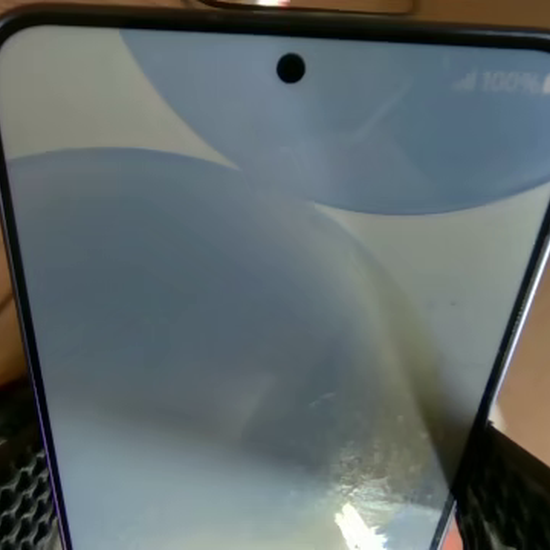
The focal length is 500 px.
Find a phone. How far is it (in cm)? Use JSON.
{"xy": [283, 177], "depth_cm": 6.4}
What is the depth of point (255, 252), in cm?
6.9
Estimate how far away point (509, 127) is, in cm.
6.0
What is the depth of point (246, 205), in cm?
6.6
